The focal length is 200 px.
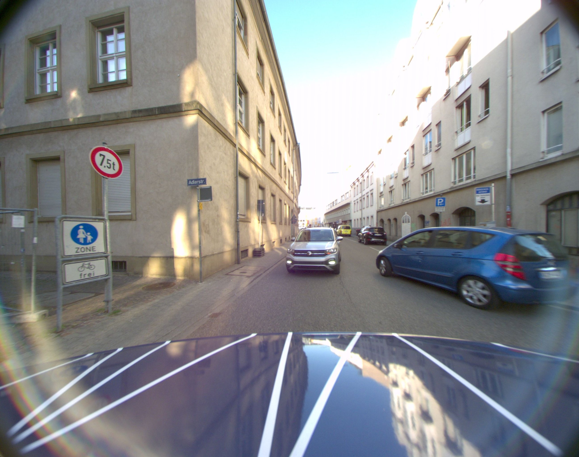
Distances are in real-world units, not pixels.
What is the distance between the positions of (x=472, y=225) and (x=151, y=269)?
14.1 metres

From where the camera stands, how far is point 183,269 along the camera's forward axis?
6012 millimetres

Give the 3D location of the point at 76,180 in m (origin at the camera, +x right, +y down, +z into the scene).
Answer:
(-7.05, -1.67, 6.70)

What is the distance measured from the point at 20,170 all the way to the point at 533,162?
1772 cm

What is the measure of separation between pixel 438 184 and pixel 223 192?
1255 cm

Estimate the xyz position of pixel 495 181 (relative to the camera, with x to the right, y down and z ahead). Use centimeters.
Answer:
(829, -199, 824)

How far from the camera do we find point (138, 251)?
6.36 m

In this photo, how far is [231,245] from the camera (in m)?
8.10

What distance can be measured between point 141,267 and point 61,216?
3.58m

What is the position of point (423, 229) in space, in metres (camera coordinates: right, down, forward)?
(9.82, -0.06, 14.99)

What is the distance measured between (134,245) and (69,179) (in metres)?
3.31

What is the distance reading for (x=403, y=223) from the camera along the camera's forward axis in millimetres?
17761

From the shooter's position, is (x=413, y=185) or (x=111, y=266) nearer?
(x=111, y=266)

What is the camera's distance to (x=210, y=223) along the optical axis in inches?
259

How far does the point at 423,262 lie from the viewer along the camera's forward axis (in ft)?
15.7

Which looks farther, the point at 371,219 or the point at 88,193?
the point at 371,219

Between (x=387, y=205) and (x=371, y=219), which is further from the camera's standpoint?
(x=371, y=219)

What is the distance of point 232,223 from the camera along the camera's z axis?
8.25 meters

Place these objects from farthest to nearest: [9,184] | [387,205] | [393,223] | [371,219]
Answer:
1. [371,219]
2. [387,205]
3. [393,223]
4. [9,184]

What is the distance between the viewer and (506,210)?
25.8 ft

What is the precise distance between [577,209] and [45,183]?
1706 cm

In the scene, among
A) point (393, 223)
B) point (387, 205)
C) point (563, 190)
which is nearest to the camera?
point (563, 190)

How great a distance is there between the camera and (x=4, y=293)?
5.63 meters
